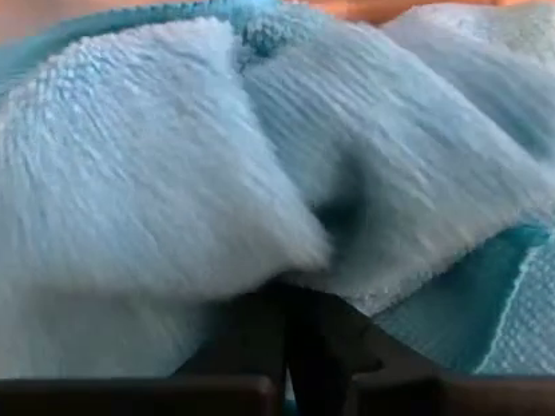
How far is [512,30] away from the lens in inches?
3.86

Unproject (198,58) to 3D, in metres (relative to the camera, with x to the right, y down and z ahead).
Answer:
(-0.016, -0.030, 0.087)

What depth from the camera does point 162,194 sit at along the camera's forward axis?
8.2 cm

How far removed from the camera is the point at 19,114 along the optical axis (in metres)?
0.084

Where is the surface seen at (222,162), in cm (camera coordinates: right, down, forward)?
(-1.1, -0.9, 8.2)

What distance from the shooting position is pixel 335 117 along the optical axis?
84 millimetres

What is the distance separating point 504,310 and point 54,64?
0.106 metres

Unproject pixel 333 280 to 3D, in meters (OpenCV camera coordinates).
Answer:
(0.011, 0.015, 0.089)

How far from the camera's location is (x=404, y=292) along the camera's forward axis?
0.308 feet

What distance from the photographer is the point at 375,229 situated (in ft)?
0.280

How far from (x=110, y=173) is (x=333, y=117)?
0.145 feet

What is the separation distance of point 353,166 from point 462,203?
0.021m

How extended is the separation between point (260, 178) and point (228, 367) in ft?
0.117

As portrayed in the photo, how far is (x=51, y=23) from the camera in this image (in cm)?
13.4

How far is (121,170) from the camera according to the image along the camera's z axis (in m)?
0.083

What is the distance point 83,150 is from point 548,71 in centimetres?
9.1

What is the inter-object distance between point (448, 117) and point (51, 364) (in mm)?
97

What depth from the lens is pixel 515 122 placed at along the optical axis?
8.6 centimetres
